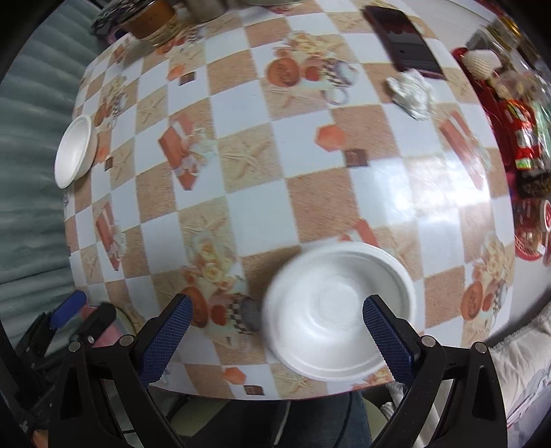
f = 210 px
So how far away from us is the point at (287, 207) in this picture?
Roughly 0.182 m.

Which has the lower depth value, the point at (183, 314) or the point at (229, 321)?
The point at (183, 314).

What's the depth to the point at (291, 344)?
Roughly 0.162 m.

I want the depth gap: how far behind the point at (411, 290) is the point at (425, 181)?
Roughly 0.029 m.

I'd like the distance from the camera to the point at (352, 138).
Roughly 0.169 m.

From the point at (183, 314), how far is the point at (291, 344)?
Roughly 0.104 m.

